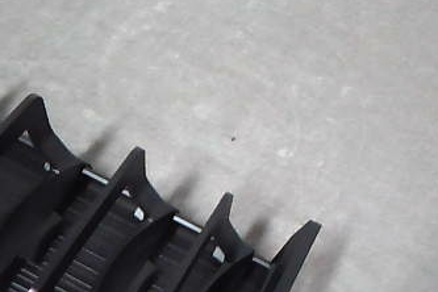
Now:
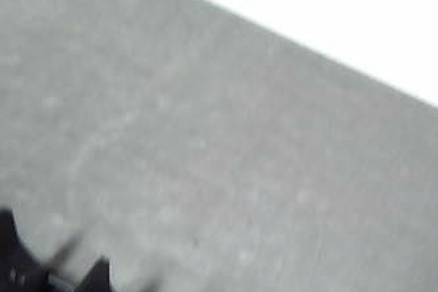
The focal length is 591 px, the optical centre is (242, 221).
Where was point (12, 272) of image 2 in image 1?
[46, 166]
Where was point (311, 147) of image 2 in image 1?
[355, 39]
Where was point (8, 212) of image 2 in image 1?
[39, 97]
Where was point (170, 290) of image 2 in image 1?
[207, 185]
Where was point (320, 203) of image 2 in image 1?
[364, 98]
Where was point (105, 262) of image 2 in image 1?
[140, 153]
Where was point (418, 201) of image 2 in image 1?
out of view
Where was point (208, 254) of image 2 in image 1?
[246, 150]
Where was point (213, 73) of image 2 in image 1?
out of view
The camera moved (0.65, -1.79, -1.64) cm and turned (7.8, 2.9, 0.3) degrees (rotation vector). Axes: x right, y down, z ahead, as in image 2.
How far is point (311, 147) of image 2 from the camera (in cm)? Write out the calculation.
In image 1: (355, 39)
Lens distortion: small
Corrected for the turn = (355, 39) rotated by (-7.8, -2.9, -0.3) degrees = (320, 125)
Disparity in y = 125 - 147 = -22 px
Pixels from centre = 125 - 221 = -96 px
Depth = (focal length * move down - pixels from centre * move ahead) / disparity = (591 * (-1.79) - (-96) * (-1.64)) / (-22) = (-1057.89 - 157.44) / (-22) = -1215.33 / (-22) = 55.2 cm
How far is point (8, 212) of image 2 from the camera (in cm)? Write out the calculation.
In image 1: (39, 97)
Lens distortion: small
Corrected for the turn = (39, 97) rotated by (-7.8, -2.9, -0.3) degrees = (9, 179)
Disparity in y = 179 - 212 = -33 px
Pixels from centre = 179 - 221 = -42 px
Depth = (focal length * move down - pixels from centre * move ahead) / disparity = (591 * (-1.79) - (-42) * (-1.64)) / (-33) = (-1057.89 - 68.88) / (-33) = -1126.77 / (-33) = 34.1 cm
